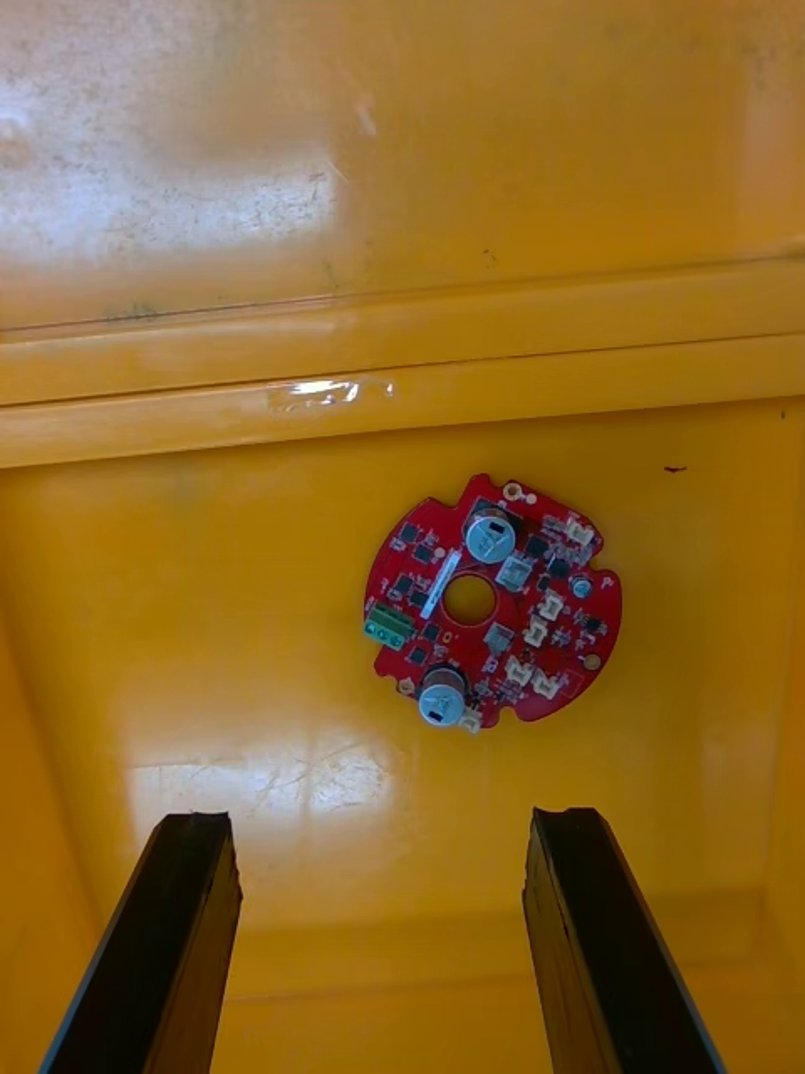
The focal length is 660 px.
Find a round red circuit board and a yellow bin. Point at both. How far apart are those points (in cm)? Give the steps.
Round red circuit board: pixel (549, 625), depth: about 23.6 cm
Yellow bin: pixel (381, 185), depth: about 20.8 cm
Offset across the image: about 15.5 cm
Depth offset = 23.6 - 20.8 = 2.8 cm
Straight-line distance = sqrt(offset across the image^2 + depth offset^2) = sqrt(15.5^2 + 2.8^2) = 15.8 cm
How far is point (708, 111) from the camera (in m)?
0.202
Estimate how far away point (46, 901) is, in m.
0.269
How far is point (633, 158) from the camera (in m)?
0.205
